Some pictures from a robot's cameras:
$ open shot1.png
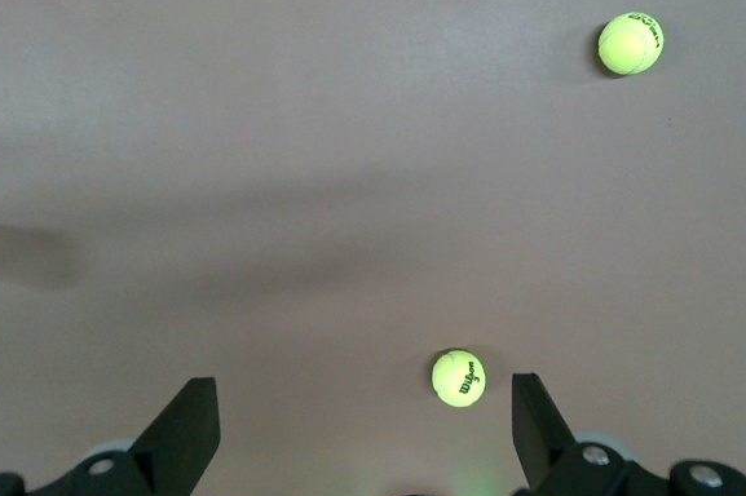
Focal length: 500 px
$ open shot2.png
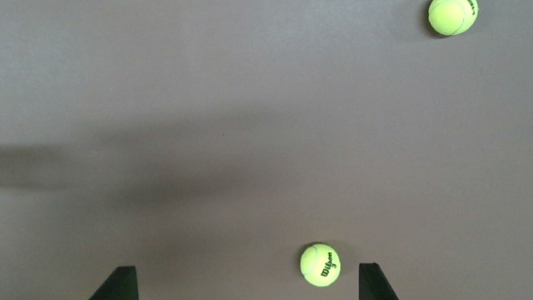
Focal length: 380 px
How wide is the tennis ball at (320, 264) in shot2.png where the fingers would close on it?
The true width of the tennis ball at (320, 264) in shot2.png is 68 mm.
